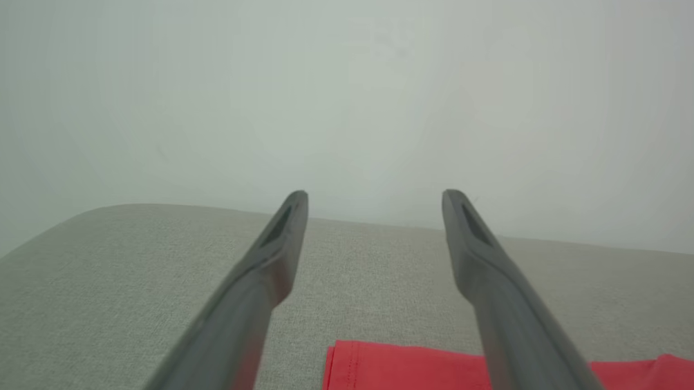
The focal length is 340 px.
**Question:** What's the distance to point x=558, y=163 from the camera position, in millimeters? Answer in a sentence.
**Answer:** It's roughly 586 millimetres from the lens.

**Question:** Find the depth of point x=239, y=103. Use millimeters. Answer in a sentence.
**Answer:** The depth is 557 millimetres.

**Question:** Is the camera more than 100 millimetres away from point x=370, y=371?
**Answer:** yes

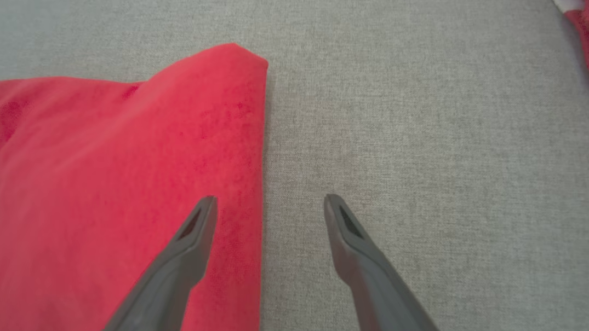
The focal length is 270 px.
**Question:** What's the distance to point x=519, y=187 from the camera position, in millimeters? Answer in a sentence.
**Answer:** It's roughly 138 millimetres from the lens.

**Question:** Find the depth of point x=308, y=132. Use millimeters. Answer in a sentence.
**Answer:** The depth is 158 millimetres.

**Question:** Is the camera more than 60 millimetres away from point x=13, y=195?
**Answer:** yes

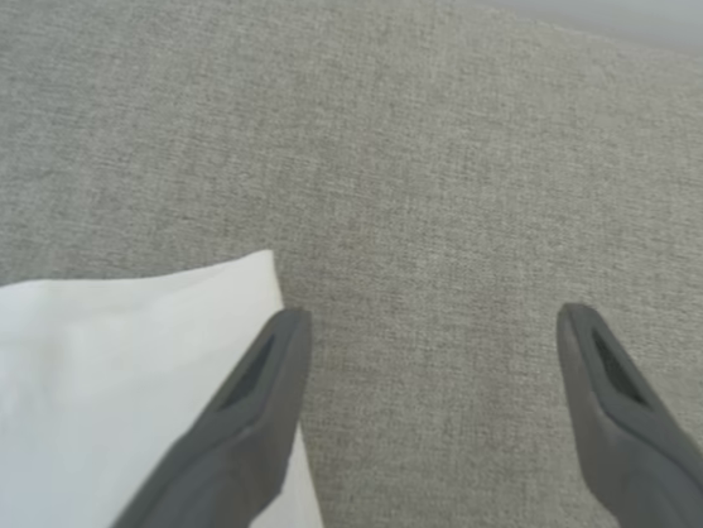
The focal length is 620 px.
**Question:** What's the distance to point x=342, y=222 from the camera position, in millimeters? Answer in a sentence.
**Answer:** It's roughly 152 millimetres from the lens.

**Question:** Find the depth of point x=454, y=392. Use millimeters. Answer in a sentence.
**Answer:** The depth is 136 millimetres.

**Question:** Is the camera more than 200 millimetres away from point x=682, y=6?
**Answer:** yes

